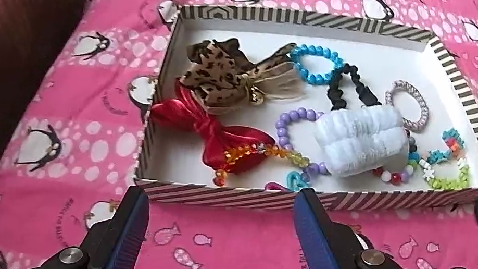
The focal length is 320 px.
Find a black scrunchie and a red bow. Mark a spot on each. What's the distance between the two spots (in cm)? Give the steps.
Black scrunchie: pixel (335, 94), depth ≈ 30.2 cm
Red bow: pixel (181, 113), depth ≈ 27.1 cm
Difference across the image ≈ 14.7 cm
Depth difference = 30.2 − 27.1 = 3.1 cm
Straight-line distance = √(difference across the image² + depth difference²) = √(14.7² + 3.1²) = 15.0 cm
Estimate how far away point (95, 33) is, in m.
0.367
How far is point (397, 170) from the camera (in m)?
0.251
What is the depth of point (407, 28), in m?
0.344
